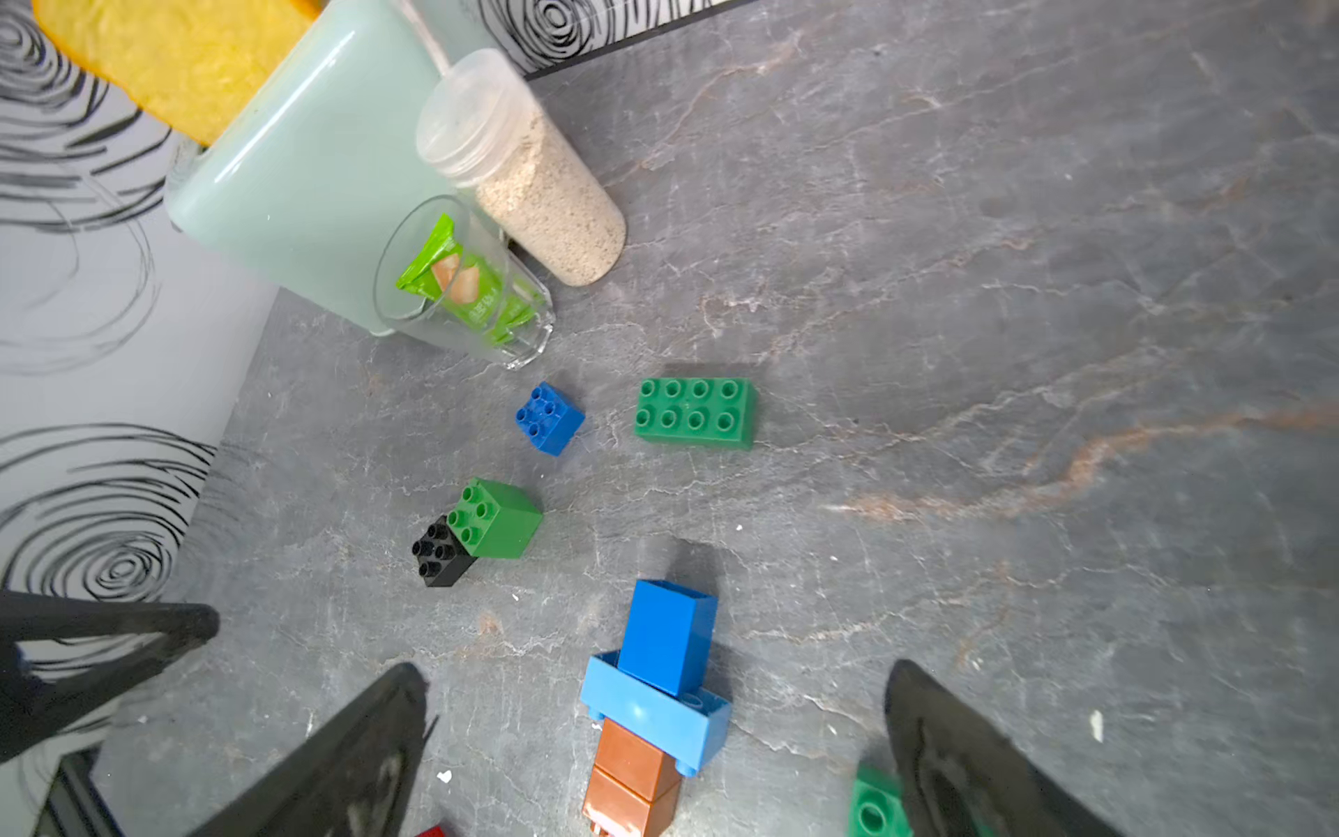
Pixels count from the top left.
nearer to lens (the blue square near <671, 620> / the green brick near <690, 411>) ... blue square
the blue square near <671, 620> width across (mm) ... 40
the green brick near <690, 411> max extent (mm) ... 65
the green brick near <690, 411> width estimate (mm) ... 33
